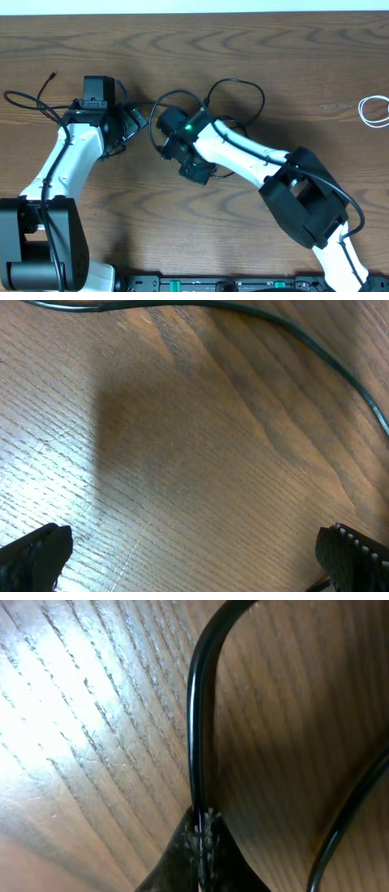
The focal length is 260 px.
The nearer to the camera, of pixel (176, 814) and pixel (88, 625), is pixel (88, 625).
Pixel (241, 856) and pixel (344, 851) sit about 0.06m from each other.
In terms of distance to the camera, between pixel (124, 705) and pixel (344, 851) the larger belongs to pixel (344, 851).
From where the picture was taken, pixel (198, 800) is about 0.09m away.
